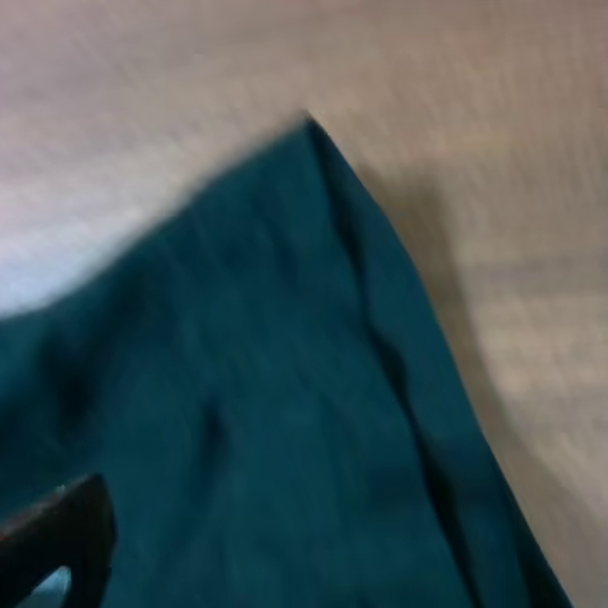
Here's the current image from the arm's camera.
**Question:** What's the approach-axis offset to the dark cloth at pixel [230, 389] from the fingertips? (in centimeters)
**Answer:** 10.9

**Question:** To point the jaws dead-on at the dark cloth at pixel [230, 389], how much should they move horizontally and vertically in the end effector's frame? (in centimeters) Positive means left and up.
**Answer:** 5.8, -4.9

